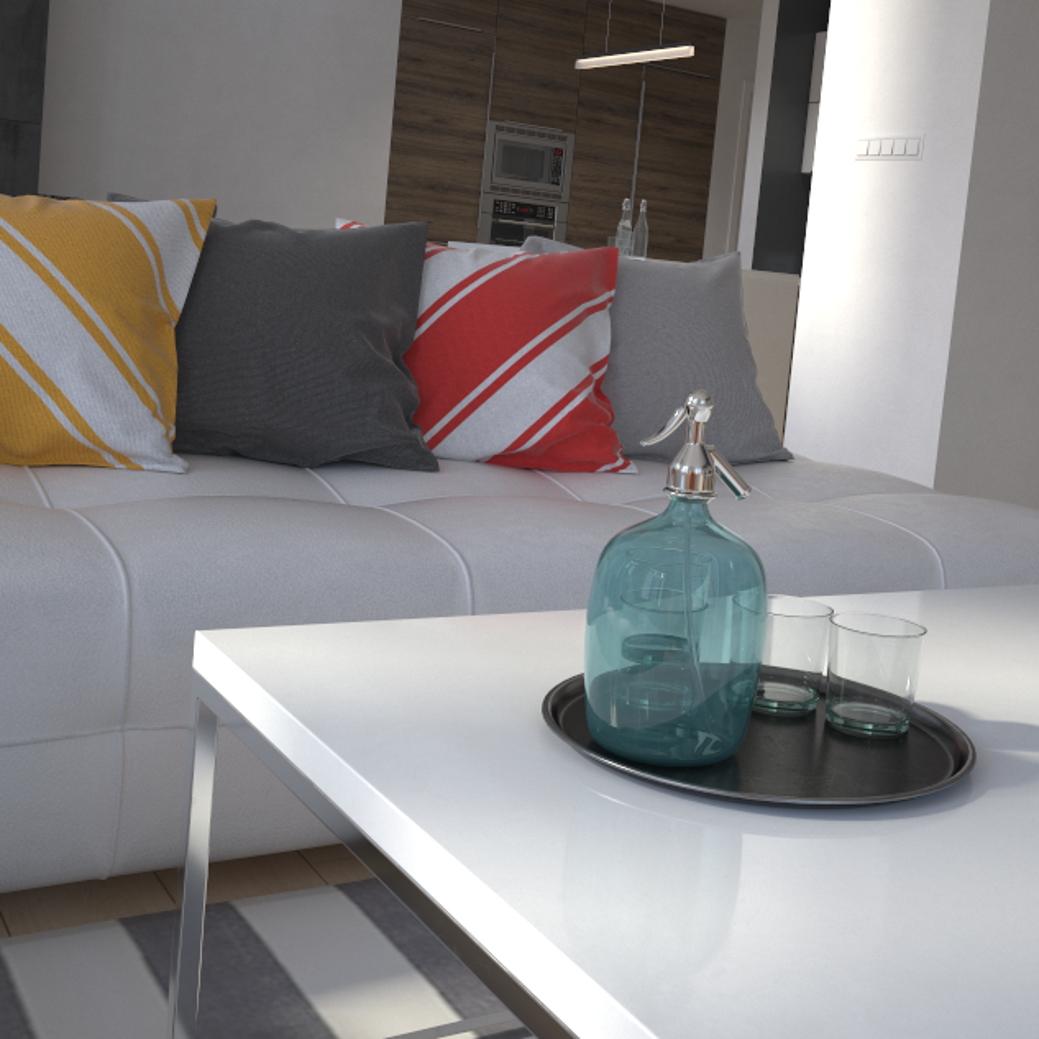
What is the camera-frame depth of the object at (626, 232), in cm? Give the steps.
Edges: (630, 198), (623, 255)
Physical size across the line of sight ≈ 25.3 cm
Size in the image = √((630 - 623)² + (255 - 198)²) = 57 px
Focal length ≈ 1460 px
Distance from the camera = focal length × physical size / size in the image = 1460 × 25.3 / 57 = 648.0 cm
